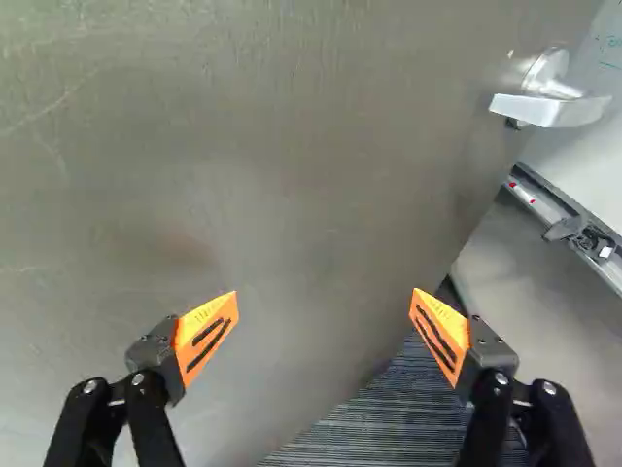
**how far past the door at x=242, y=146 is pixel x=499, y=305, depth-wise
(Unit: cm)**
90.6

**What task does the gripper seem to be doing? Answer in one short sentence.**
It seems to be opening or closing a door.

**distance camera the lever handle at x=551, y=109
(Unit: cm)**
19.5

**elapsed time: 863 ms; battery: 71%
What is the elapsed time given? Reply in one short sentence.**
The elapsed time is 863 ms.

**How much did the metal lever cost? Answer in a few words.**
The photo can't tell.

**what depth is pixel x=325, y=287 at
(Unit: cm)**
29.4

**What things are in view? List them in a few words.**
Door, lever handle, gripper fingers, striped dark floor, pale wall, metal rail

